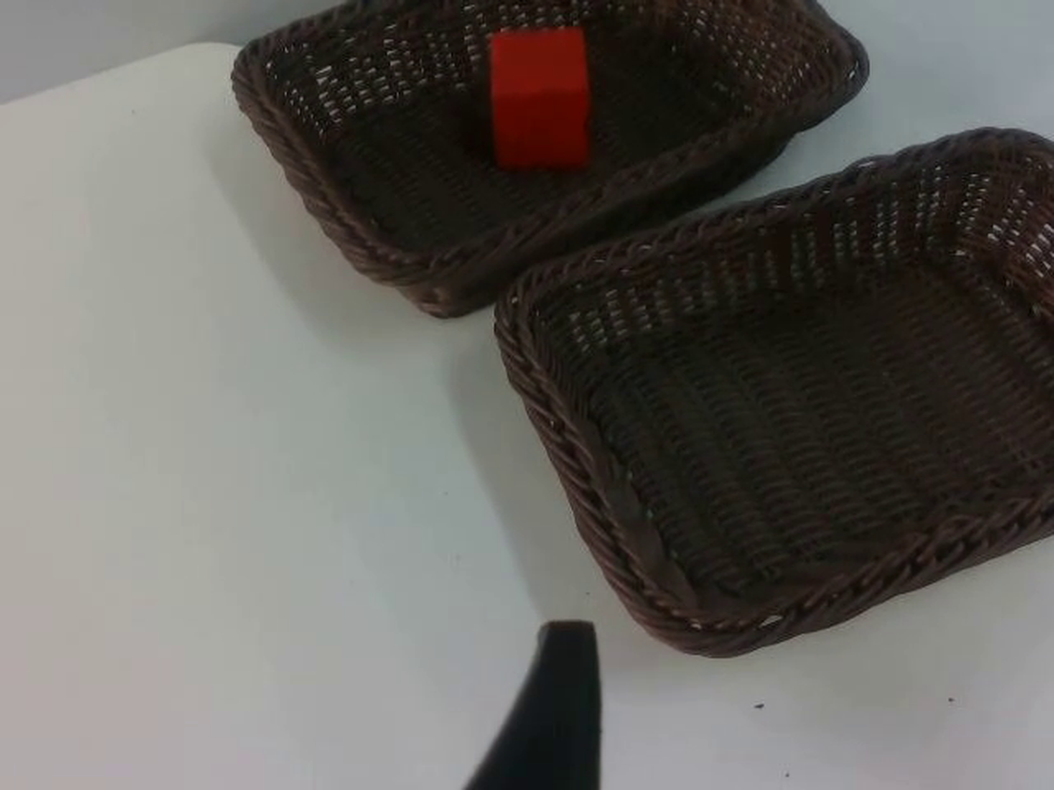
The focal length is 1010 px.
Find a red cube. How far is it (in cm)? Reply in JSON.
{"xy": [539, 78], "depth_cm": 50.9}
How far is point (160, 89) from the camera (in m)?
0.61
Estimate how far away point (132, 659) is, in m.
0.42
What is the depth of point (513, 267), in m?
0.46
